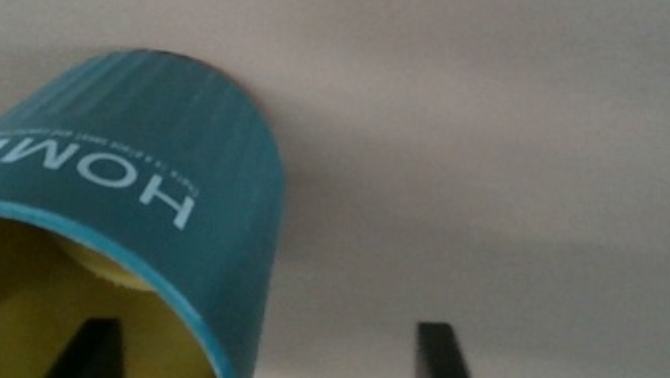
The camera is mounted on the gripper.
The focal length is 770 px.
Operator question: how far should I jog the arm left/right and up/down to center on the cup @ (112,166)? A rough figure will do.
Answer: Shift it 0.03 m to the left and 0.05 m up.
